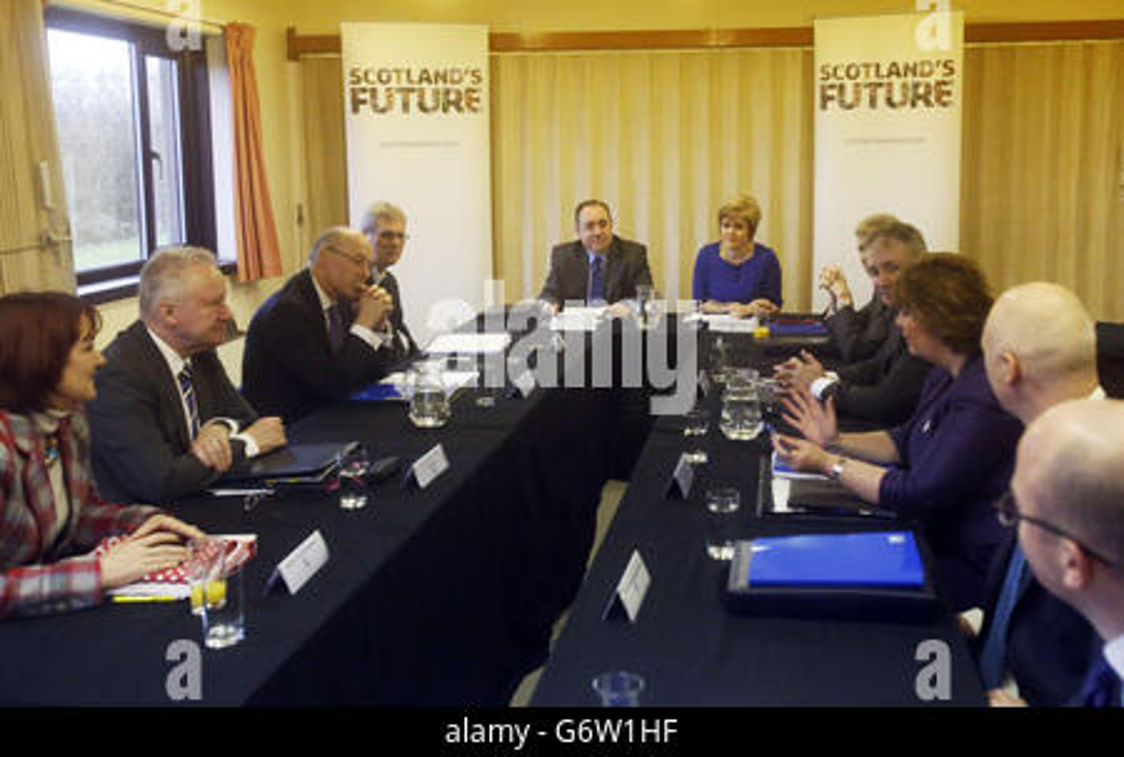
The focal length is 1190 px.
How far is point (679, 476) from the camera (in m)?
2.486
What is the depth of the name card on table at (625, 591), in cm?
188.3
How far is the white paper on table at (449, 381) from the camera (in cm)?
381.2
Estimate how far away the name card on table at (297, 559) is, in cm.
202.5
